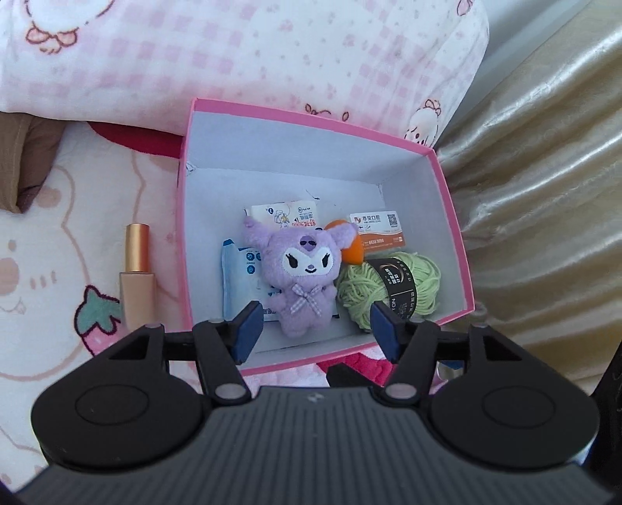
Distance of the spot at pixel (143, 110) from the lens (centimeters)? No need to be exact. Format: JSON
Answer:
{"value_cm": 21}
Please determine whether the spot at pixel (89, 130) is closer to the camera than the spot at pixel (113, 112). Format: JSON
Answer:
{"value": false}
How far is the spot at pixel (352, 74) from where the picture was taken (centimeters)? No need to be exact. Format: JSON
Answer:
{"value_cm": 29}
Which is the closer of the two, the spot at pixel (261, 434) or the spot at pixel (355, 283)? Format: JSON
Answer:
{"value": "spot at pixel (261, 434)"}
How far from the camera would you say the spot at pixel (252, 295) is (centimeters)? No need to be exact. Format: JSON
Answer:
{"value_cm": 26}
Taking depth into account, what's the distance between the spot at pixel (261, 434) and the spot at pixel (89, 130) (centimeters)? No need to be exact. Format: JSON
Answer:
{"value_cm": 34}
